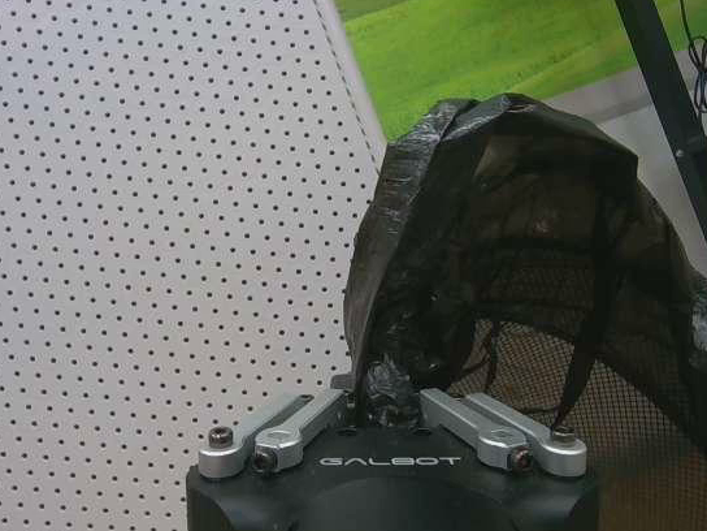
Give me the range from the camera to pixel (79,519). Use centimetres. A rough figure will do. About 46 centimetres.
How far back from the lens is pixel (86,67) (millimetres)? Roughly 481 millimetres.
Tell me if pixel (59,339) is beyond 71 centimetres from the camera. Nope.
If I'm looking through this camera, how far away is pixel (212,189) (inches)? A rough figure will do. Approximately 19 inches.
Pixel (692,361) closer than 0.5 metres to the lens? Yep.
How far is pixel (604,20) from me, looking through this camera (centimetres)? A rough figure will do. Its depth is about 107 centimetres.
